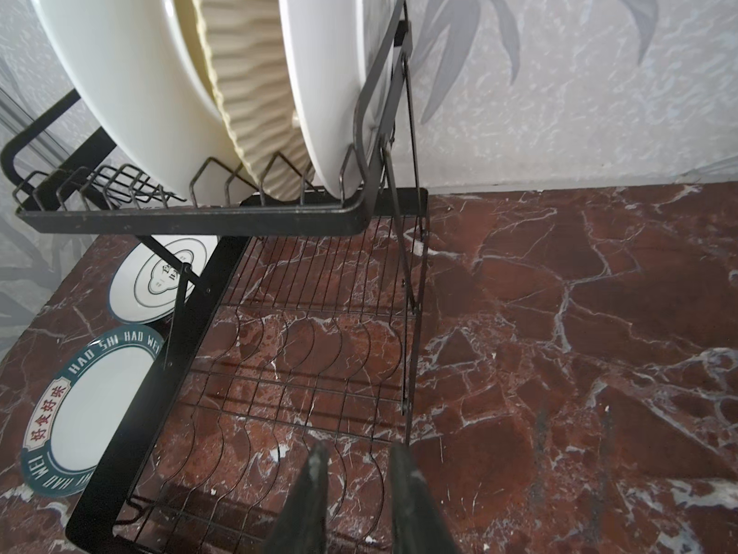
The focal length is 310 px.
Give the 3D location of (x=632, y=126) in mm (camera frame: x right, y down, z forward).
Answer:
(332, -177, 410)

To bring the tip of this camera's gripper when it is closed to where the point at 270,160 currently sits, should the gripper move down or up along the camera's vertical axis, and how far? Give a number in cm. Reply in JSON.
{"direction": "up", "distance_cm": 11.0}

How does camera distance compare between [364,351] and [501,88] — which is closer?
[364,351]

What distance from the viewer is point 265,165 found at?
0.167m

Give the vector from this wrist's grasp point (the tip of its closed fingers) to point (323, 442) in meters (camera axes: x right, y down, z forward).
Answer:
(-0.046, 0.114, 0.235)

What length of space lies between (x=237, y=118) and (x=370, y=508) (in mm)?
315

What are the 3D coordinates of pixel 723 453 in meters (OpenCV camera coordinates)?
(0.291, 0.135, 0.269)

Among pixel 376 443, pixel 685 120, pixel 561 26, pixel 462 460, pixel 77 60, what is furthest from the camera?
pixel 685 120

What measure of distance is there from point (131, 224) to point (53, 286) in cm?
66.6

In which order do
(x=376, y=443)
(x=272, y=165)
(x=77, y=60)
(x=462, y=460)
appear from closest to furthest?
1. (x=77, y=60)
2. (x=272, y=165)
3. (x=462, y=460)
4. (x=376, y=443)

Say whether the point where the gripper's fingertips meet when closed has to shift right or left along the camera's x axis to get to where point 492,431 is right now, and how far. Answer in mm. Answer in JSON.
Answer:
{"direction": "right", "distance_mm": 123}

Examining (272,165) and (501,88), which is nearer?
(272,165)

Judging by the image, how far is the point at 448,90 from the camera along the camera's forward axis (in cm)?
41.4

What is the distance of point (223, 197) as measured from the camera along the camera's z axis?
19.0 cm

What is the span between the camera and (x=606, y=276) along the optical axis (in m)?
0.369

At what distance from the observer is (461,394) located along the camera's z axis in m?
0.330

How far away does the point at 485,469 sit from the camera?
292mm

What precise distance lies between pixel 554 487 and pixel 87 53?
40.8 cm

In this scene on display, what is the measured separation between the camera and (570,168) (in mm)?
468

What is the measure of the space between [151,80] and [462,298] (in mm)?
347

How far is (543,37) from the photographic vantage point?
35.5 centimetres

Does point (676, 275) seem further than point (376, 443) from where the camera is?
Yes

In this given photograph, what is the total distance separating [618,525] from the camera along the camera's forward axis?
0.841 feet

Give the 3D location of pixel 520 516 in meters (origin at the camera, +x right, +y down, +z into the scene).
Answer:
(0.128, 0.191, 0.270)

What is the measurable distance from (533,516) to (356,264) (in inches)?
12.50

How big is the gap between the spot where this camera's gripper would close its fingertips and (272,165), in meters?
0.144

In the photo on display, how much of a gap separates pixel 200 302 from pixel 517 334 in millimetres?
386
